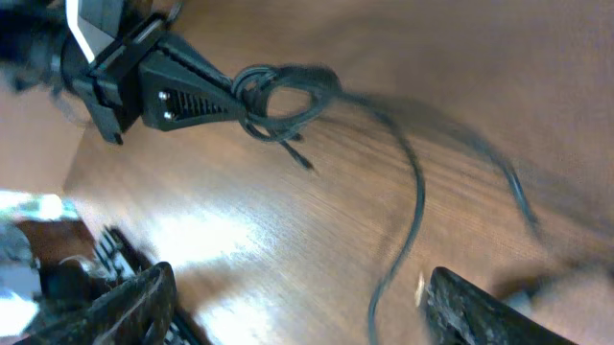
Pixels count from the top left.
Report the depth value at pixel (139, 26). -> 230 mm
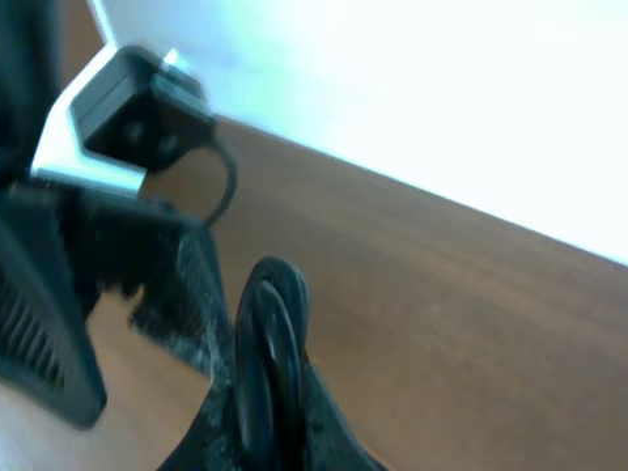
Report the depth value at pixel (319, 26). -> 617 mm
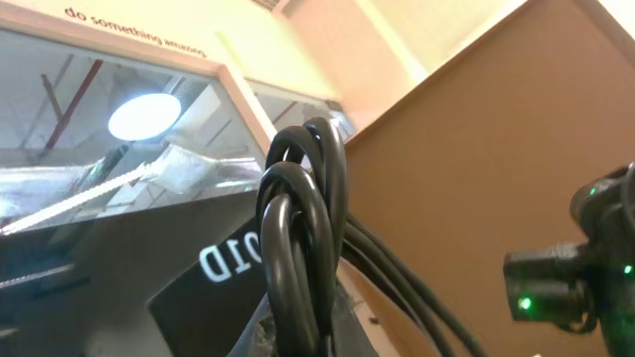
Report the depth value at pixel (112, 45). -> 965 mm
